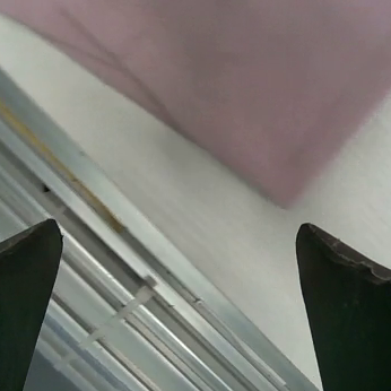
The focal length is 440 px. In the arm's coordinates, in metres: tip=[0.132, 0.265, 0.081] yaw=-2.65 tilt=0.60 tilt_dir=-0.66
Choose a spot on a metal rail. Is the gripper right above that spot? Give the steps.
Metal rail: at (4, 201)
Going straight down, the gripper lands at: (221, 173)
Offset right in the picture: about -0.130 m
Offset up in the picture: about -0.031 m
Picture right, in the arm's axes = (cos(yaw), sin(yaw)) = (cos(-2.65), sin(-2.65)) = (-0.882, -0.472)
Picture up, in the arm's axes = (-sin(yaw), cos(yaw)) = (0.472, -0.882)
Move = offset right * picture right + offset up * picture up = -0.130 * (-0.882, -0.472) + (-0.031) * (0.472, -0.882) = (0.100, 0.089) m
New position = tip + move = (0.132, 0.265) + (0.100, 0.089) = (0.232, 0.354) m
Distance to move = sqrt(0.100^2 + 0.089^2) = 0.134 m
Lined up (within 0.02 m)? 0.134 >= 0.02, so no
